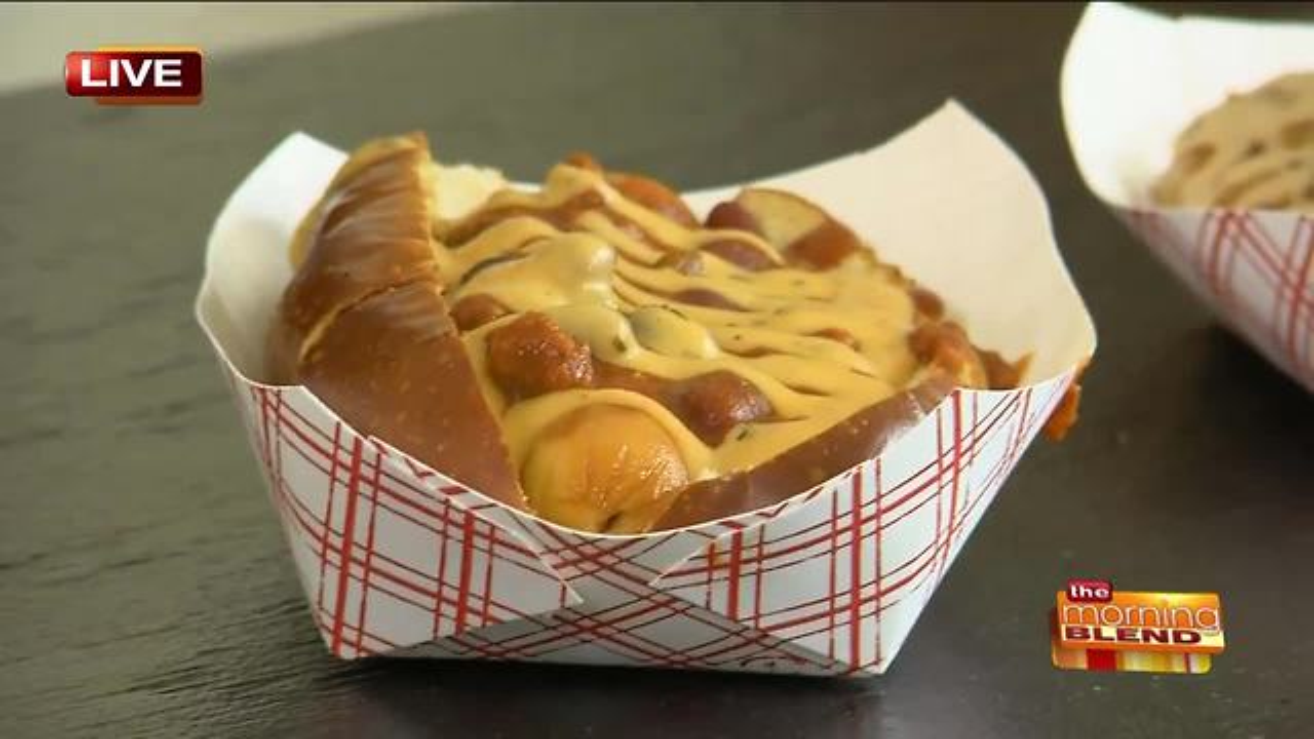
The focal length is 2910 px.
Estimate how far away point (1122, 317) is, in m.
0.646
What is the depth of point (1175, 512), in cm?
56.6
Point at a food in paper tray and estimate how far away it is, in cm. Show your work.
Pixel: (608, 337)
Edge pixels: (288, 294), (1009, 386)
Span in the image = √((1009 - 288)² + (386 - 294)²) = 727 px
Real span ≈ 12.8 cm
Distance from the camera = focal length × real span / span in the image = 2910 × 12.8 / 727 = 51.2 cm
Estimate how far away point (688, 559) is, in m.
0.466
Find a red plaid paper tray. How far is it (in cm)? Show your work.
Pixel: (690, 577)
Edge pixels: (284, 522), (1085, 362)
Span in the image = √((1085 - 284)² + (522 - 362)²) = 817 px
Real span ≈ 13.6 cm
Distance from the camera = focal length × real span / span in the image = 2910 × 13.6 / 817 = 48.4 cm
